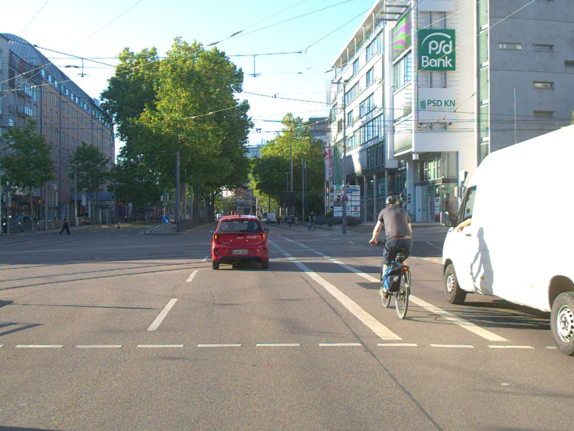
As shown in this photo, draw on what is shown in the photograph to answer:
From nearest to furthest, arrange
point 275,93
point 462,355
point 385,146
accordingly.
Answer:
point 462,355, point 275,93, point 385,146

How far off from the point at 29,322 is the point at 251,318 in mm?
3009

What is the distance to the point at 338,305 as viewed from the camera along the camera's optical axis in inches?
386

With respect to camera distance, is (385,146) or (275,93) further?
(385,146)

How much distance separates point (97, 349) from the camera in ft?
22.3

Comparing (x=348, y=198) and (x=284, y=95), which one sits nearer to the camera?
(x=284, y=95)

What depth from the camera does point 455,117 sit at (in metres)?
58.5

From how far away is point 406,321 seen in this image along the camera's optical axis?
8713 millimetres

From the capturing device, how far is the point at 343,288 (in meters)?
12.0

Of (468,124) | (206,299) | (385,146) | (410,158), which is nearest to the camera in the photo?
(206,299)

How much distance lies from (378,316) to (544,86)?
51.7m

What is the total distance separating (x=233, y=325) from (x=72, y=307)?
10.0 ft

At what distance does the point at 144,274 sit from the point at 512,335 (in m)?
9.68

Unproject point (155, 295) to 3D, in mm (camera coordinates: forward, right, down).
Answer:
(11038, -2373, 1374)

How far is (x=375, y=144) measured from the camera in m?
76.9

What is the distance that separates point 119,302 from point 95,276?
16.3 ft

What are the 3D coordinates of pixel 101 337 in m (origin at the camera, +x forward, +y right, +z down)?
(7.17, -2.18, 1.37)

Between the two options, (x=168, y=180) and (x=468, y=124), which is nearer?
(x=168, y=180)

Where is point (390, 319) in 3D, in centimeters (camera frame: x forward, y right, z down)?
(880, 147, 140)

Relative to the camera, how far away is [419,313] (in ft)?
30.8

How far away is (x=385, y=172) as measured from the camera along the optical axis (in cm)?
7329

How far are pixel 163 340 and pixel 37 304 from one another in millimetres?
3828

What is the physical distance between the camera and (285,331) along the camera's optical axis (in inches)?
309
